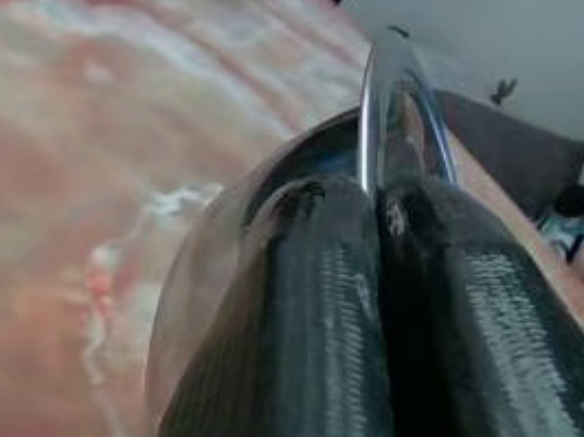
Estimate depth: point column 86, row 277. (in millimetres)

Around 329 millimetres

How far away does point column 178, row 433 sit from the point where this was shot, in millimetres?

Around 65 millimetres

Work out whether point column 31, row 266 or point column 435, row 260 is the more distant one.

Point column 31, row 266

How far off is point column 455, row 330 from whoever took this picture, in millimetres?

Around 67 millimetres

Depth-wise, which is further back, point column 82, row 146 or point column 301, row 38?

Point column 301, row 38

